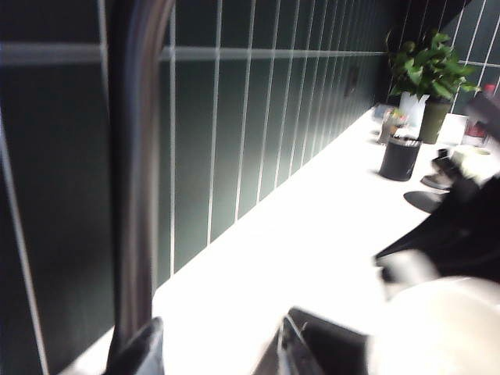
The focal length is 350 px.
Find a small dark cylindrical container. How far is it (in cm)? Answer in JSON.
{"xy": [401, 150], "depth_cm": 90.5}
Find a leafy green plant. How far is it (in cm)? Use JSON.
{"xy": [427, 69], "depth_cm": 149.2}
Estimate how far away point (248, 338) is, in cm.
41.4
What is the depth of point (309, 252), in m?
0.593
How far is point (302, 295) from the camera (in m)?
0.492
